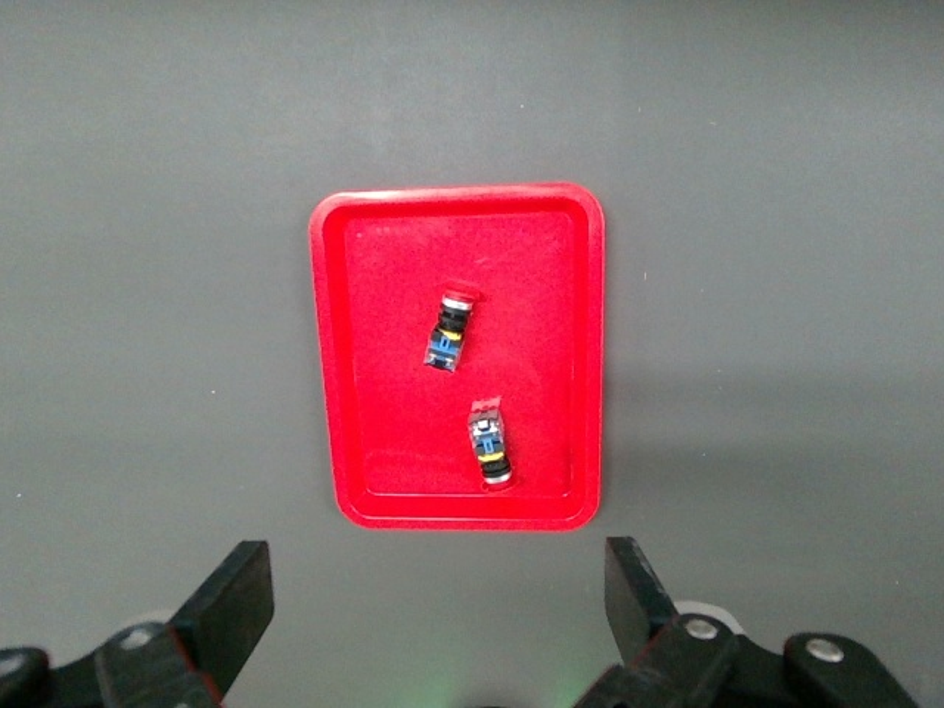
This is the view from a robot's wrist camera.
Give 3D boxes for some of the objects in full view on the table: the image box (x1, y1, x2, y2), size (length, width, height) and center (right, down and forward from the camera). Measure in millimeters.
red plastic tray: [310, 183, 603, 531]; [332, 267, 26]; [-11, 13, 555] mm

